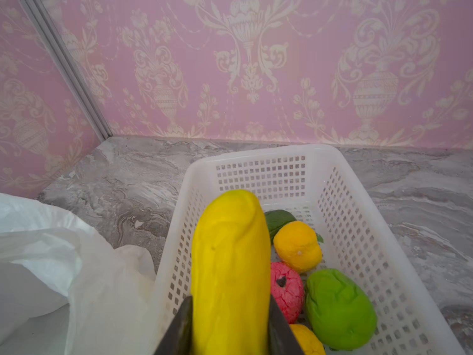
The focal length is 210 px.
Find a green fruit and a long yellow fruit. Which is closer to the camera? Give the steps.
Green fruit: at (340, 312), depth ≈ 22.0 cm
Long yellow fruit: at (231, 238), depth ≈ 7.7 cm
Comparison: 7.7 < 22.0
Closer to the camera: long yellow fruit
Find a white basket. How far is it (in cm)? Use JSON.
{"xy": [303, 179], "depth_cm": 39.2}
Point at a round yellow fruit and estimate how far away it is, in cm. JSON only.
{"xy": [296, 245], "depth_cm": 28.7}
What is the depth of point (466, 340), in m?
0.243
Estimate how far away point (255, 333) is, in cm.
6.8
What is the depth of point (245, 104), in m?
0.587
